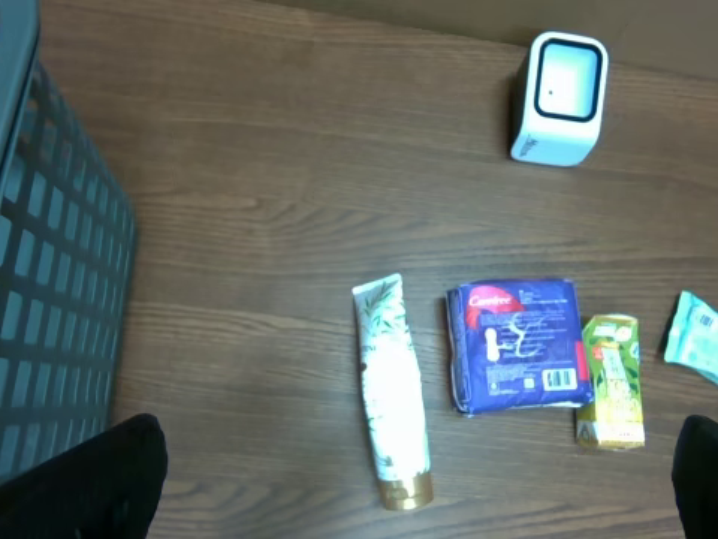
Sideways move to line up with the basket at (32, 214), please.
=> 22.2 cm left
i need the depth for the basket
=> 28.0 cm
